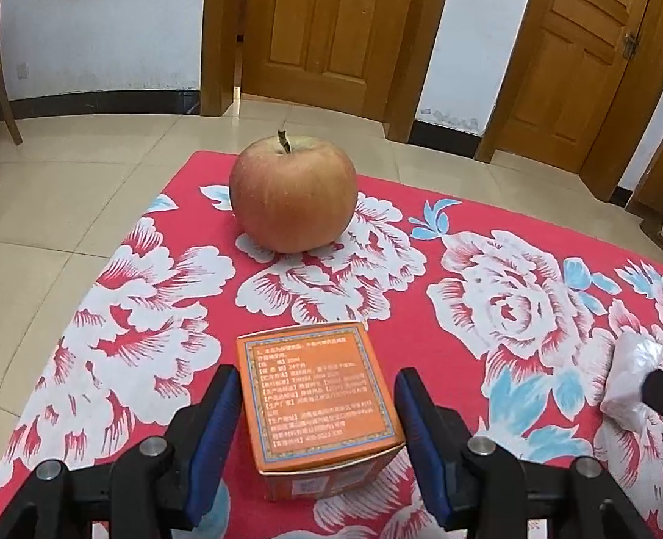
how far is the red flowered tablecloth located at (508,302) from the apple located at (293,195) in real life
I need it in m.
I'd say 0.147 meters.

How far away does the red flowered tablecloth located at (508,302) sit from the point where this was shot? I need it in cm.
Close to 21.7 centimeters.

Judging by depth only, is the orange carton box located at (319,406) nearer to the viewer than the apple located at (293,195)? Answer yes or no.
yes

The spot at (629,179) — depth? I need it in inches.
67.0 inches or so.

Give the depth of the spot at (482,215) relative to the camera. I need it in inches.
11.2 inches, roughly.

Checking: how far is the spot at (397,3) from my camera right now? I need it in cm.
It's about 138.2 centimeters away.

